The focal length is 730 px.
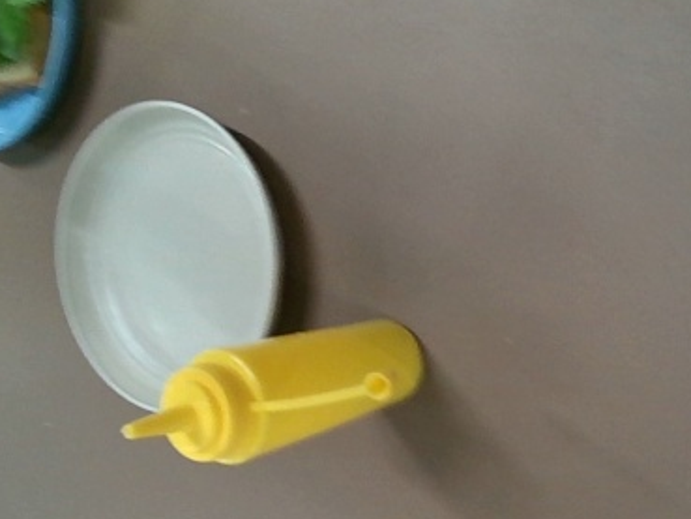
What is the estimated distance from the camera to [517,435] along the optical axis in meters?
0.36

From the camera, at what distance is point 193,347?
0.48 meters

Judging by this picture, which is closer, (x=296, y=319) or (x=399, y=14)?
(x=399, y=14)

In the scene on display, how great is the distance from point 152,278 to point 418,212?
0.21m

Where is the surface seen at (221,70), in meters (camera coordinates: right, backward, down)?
(-0.077, -0.476, -0.118)

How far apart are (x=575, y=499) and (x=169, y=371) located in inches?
11.00

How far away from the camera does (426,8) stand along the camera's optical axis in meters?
0.39

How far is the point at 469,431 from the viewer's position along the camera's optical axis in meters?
0.38

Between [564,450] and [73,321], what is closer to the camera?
[564,450]

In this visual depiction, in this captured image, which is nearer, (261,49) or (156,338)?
(261,49)

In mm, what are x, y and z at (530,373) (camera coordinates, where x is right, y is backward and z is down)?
(94, -358, 58)

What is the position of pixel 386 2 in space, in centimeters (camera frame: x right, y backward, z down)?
(2.3, -40.5, -13.8)

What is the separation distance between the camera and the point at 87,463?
0.57 m

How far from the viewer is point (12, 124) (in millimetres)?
590

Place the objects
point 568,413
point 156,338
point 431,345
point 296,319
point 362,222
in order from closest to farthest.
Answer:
point 568,413
point 431,345
point 362,222
point 296,319
point 156,338

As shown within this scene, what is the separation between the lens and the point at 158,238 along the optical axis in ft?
1.65

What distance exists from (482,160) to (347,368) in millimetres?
129

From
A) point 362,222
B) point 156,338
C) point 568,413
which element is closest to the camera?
point 568,413

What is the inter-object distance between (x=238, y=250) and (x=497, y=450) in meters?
0.20

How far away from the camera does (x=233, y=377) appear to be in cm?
28.8

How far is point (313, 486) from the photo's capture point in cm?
43.9

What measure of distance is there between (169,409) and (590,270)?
201 mm

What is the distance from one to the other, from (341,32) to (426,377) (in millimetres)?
200
